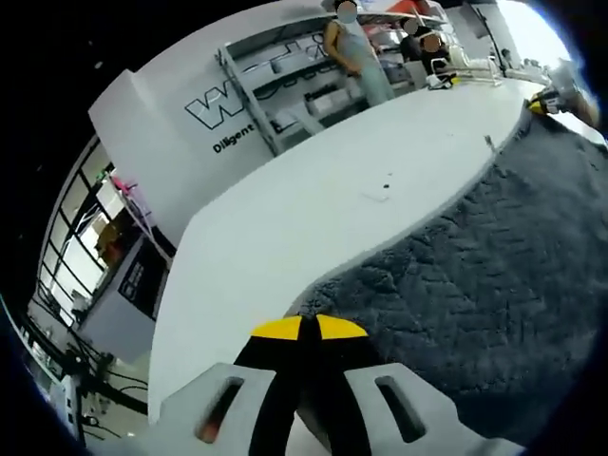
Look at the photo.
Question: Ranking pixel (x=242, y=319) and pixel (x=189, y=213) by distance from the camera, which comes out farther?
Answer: Pixel (x=189, y=213).

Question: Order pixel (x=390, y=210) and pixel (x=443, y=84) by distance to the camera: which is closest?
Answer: Pixel (x=390, y=210).

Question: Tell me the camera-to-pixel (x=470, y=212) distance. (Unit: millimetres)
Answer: ~159 mm.

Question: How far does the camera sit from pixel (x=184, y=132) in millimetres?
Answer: ~1825 mm.

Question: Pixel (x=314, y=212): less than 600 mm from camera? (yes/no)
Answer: Yes.

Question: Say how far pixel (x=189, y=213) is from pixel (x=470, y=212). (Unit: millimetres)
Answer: ~2561 mm.

